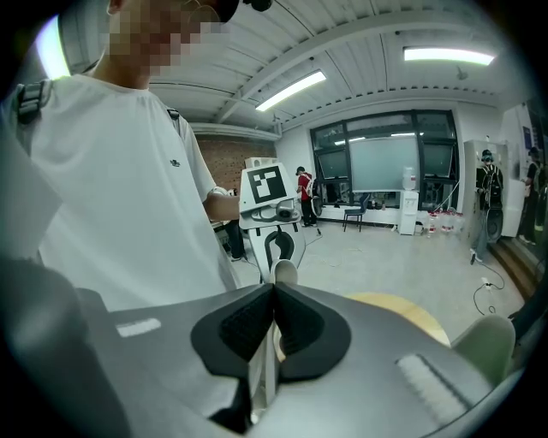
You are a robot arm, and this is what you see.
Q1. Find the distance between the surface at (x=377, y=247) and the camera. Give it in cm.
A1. Approximately 183.9 centimeters.

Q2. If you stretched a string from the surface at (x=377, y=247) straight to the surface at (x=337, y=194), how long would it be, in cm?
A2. It's about 188.8 centimeters.

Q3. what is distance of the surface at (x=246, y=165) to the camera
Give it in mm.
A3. That's 3059 millimeters.

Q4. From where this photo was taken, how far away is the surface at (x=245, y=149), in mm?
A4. Somewhere near 3034 millimeters.

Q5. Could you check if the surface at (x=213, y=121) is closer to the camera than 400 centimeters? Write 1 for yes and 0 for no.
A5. 1

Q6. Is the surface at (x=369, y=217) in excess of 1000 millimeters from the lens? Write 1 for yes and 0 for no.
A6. 1

